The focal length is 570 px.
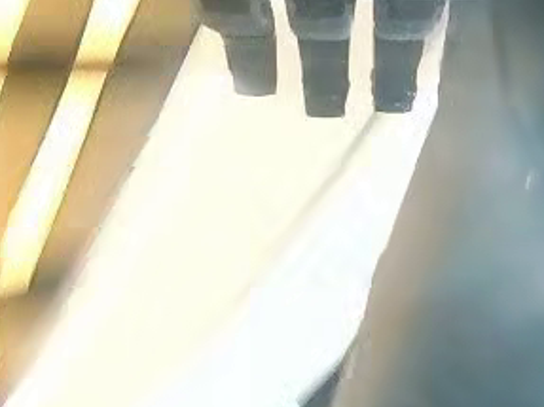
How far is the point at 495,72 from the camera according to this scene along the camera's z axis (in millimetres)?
47

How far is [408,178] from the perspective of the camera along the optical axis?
0.202 ft

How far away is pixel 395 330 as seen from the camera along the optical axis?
0.07 m

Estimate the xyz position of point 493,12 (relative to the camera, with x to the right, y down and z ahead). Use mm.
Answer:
(19, -17, 47)

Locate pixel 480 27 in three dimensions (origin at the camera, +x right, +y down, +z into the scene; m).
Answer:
(0.018, -0.016, 0.049)

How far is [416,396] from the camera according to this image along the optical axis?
71mm

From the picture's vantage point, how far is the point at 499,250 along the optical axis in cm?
5.3

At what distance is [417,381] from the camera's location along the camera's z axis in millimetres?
69

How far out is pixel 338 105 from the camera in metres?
0.15

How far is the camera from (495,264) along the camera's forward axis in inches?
2.14

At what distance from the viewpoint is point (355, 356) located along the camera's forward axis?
7.5 centimetres
